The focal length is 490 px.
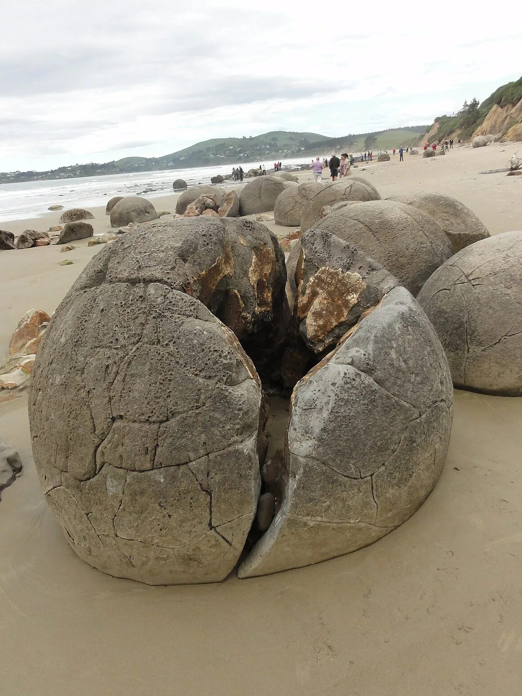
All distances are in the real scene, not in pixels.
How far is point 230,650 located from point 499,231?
25.3 ft

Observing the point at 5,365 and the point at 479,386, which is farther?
the point at 5,365

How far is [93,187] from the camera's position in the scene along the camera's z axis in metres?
49.2

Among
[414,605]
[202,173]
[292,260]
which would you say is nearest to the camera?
[414,605]

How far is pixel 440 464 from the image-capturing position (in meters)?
2.52

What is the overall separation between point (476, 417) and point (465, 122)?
47.3 metres

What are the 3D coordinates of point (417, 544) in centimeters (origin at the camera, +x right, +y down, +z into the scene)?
(76, 95, 236)

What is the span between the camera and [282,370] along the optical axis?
3.60 metres

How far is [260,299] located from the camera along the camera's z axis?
9.97ft

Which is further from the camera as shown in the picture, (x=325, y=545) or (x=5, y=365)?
(x=5, y=365)

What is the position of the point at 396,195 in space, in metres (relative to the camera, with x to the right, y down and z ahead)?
(1.61, -1.80, 5.74)

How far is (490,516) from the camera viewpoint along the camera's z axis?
8.14 ft

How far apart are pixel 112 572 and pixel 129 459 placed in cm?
66

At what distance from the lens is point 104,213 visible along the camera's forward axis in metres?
20.4

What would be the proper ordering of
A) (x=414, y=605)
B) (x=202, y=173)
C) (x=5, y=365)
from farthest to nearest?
(x=202, y=173)
(x=5, y=365)
(x=414, y=605)

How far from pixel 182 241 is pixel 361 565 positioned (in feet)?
5.82

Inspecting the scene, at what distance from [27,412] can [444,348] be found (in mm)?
3498

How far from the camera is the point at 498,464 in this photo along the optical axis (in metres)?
2.83

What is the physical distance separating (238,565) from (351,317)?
1465 millimetres

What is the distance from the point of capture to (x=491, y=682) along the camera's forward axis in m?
1.80

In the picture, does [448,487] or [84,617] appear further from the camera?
[448,487]

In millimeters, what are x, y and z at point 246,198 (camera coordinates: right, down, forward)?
(-439, -4491, 14608)

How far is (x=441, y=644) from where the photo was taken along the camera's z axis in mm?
1945
